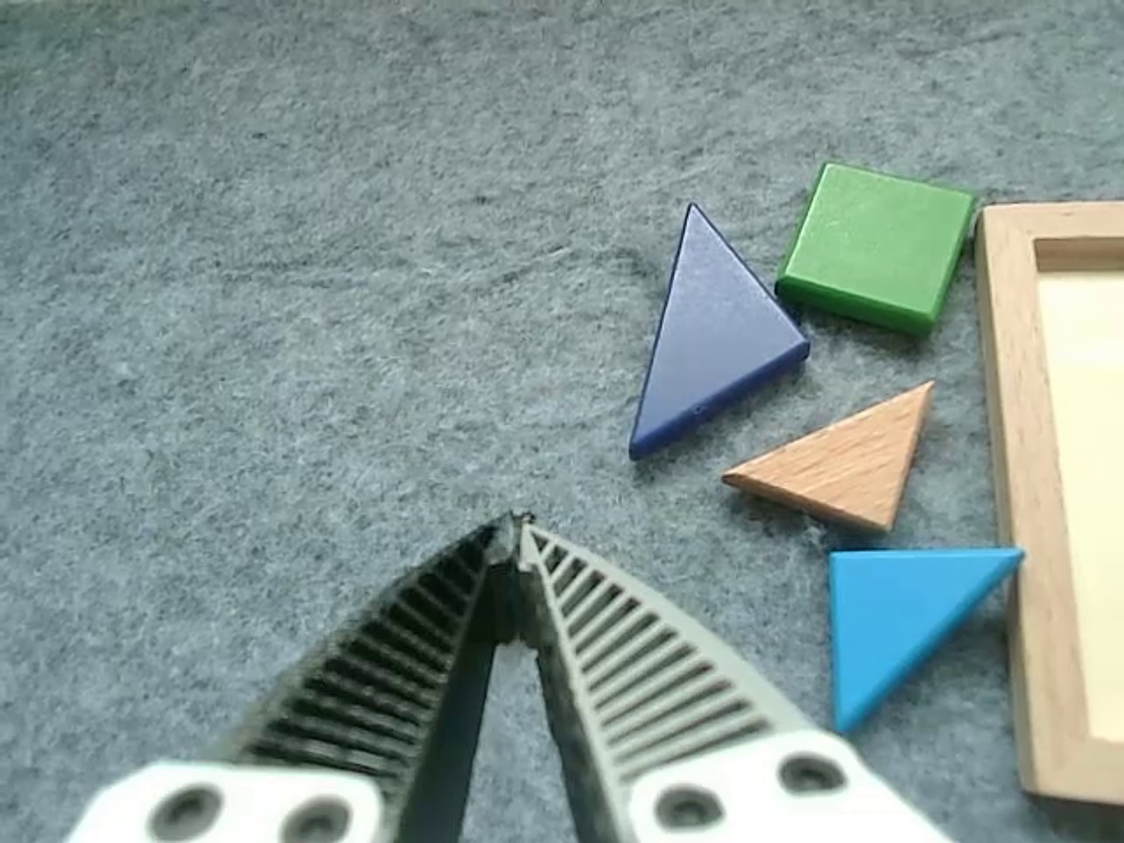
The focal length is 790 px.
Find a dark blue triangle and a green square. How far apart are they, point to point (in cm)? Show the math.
Dark blue triangle: at (713, 345), depth ≈ 17.5 cm
Green square: at (873, 243), depth ≈ 17.6 cm
Gap across the image ≈ 4.2 cm
Depth gap = 17.6 - 17.5 = 0.1 cm
Total distance = sqrt(gap across the image^2 + depth gap^2) = sqrt(4.2^2 + 0.1^2) = 4.2 cm
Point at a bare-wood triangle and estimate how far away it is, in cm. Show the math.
Pixel: (852, 464)
Edges: (826, 427), (870, 529)
Size in pixels = sqrt((870 - 826)^2 + (529 - 427)^2) = 111 px
Actual size ≈ 2.2 cm
Distance from the camera = focal length * actual size / size in pixels = 790 * 2.2 / 111 = 15.7 cm
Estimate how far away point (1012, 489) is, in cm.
15.2
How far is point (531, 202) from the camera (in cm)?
21.1
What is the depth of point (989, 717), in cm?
14.7
